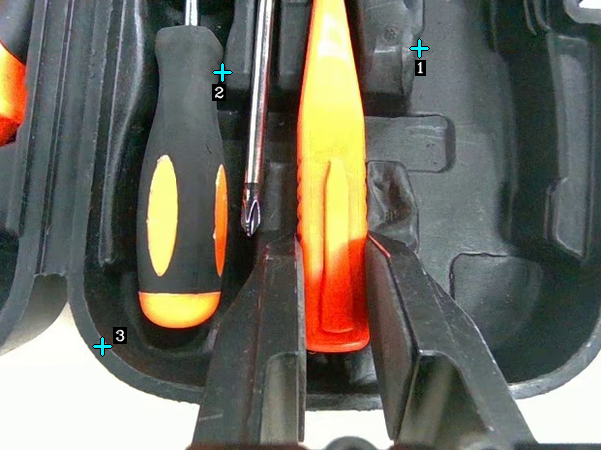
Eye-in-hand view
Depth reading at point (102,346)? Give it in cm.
8.9 cm.
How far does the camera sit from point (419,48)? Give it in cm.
12.1 cm.
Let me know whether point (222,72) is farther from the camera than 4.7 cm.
Yes.
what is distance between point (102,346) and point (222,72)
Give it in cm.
7.8 cm.
